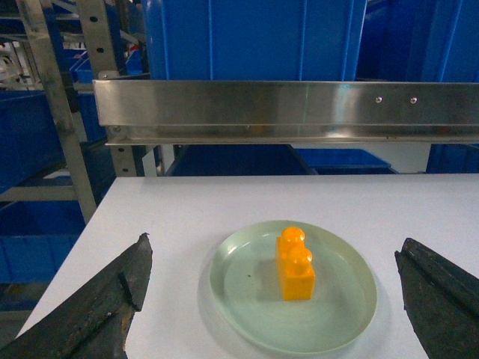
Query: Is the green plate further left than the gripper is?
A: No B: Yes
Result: A: No
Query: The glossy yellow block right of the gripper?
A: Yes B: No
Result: A: Yes
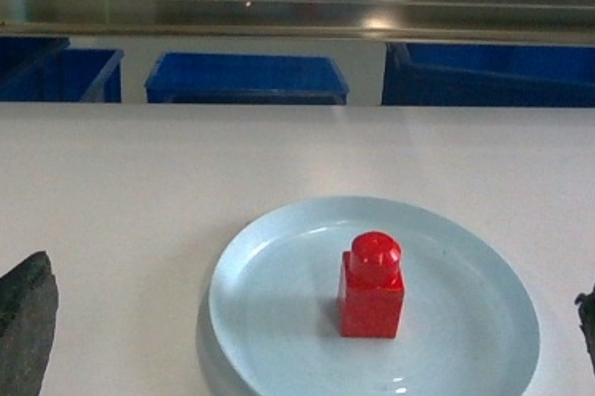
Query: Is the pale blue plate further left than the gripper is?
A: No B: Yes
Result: A: No
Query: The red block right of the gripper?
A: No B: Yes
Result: B: Yes
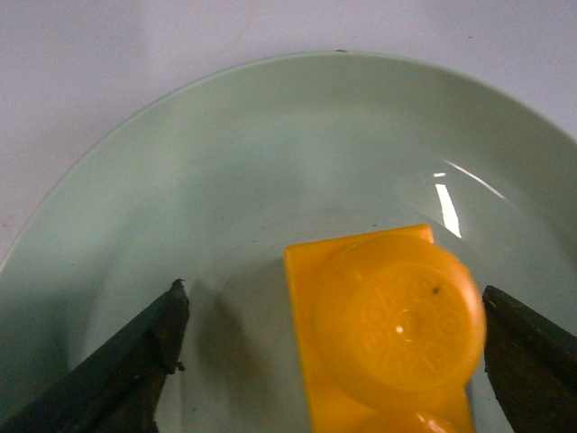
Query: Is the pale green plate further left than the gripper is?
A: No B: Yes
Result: B: Yes
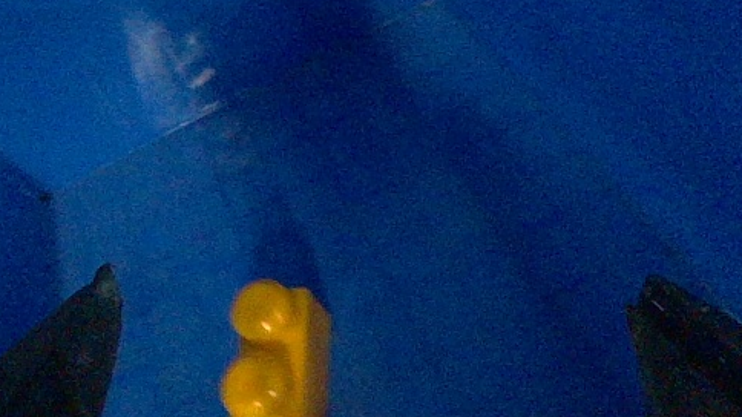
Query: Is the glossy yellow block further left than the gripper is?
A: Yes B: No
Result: A: Yes
